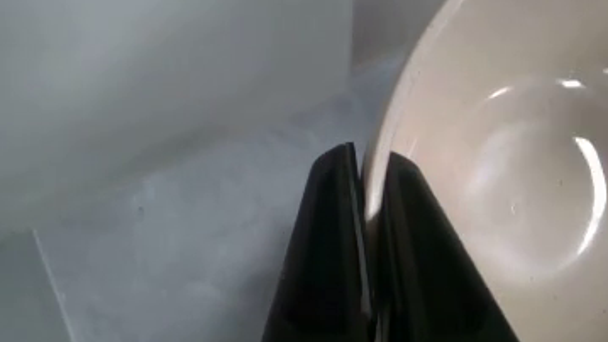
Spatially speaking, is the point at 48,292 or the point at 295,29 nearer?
the point at 295,29

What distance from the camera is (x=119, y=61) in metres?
0.307

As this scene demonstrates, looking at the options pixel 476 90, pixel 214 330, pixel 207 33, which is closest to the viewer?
pixel 476 90

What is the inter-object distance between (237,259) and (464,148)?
1.804ft

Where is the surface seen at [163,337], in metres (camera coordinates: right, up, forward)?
(-0.173, -0.206, 0.674)

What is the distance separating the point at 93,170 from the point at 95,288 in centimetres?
27.0

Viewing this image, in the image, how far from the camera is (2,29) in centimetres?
23.2

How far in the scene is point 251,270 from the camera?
68.1 cm

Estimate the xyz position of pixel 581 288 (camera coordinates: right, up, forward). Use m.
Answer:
(0.086, -0.037, 0.166)

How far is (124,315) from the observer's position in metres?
0.678

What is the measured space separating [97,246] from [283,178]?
247mm

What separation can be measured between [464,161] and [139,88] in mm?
249

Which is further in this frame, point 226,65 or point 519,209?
point 226,65

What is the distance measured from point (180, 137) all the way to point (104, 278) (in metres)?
0.287

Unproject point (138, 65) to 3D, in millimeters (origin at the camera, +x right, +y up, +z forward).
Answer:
(-96, 61, 322)

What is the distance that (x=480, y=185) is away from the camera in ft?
0.543

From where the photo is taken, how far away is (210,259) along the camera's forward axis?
0.685 metres

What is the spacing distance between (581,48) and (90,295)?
0.655 metres

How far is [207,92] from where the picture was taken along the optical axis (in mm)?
417

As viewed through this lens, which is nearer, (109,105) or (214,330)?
(109,105)

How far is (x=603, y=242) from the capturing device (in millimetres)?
168

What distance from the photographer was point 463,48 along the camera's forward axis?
0.142 m

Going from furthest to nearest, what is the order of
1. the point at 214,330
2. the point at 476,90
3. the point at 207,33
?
the point at 214,330, the point at 207,33, the point at 476,90
